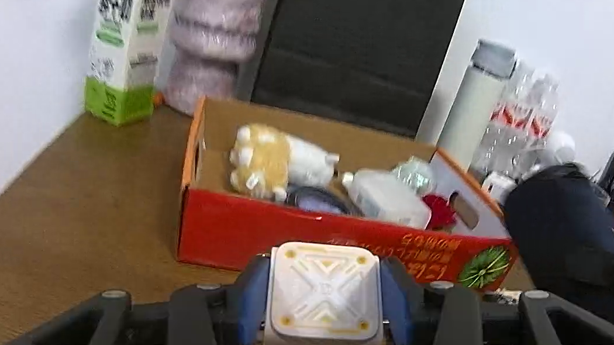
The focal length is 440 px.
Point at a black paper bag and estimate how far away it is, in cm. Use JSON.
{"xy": [366, 31], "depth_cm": 60.4}
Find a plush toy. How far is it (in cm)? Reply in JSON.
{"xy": [272, 156], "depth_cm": 44.5}
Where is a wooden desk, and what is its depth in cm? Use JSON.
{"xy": [57, 224], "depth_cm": 31.7}
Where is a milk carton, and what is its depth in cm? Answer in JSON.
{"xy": [127, 42], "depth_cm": 46.9}
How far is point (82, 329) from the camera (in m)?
0.080
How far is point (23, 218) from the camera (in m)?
0.304
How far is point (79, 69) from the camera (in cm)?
67.4
